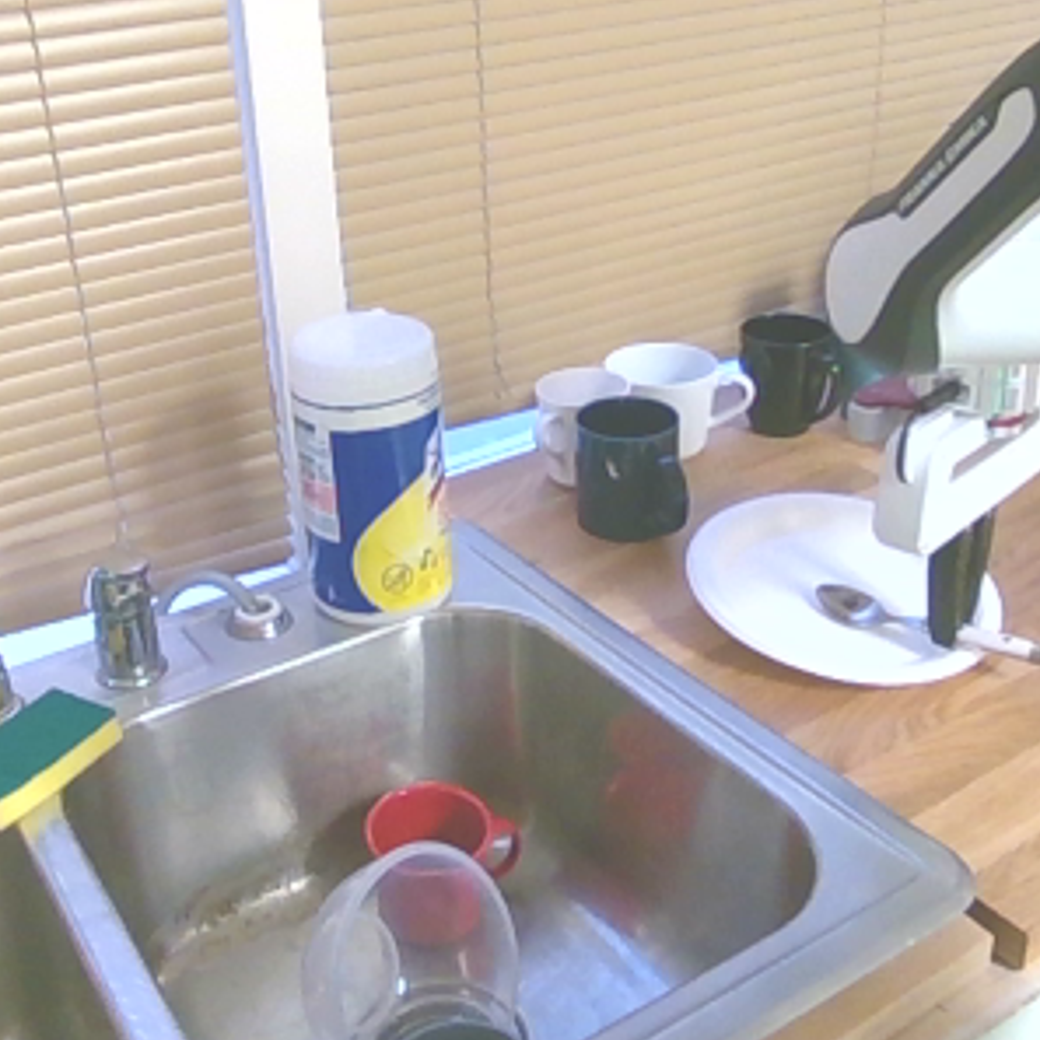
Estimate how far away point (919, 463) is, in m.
0.82
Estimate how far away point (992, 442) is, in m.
0.88
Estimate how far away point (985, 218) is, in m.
0.64
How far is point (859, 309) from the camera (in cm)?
73.9
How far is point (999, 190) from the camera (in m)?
0.63
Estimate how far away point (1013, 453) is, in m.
0.90
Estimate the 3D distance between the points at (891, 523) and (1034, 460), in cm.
16.3
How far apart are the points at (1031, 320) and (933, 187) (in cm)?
10.6
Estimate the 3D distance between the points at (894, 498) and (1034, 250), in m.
0.18
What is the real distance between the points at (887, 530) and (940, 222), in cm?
23.7
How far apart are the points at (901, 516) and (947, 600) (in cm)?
11.7
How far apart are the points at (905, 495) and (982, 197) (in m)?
0.24
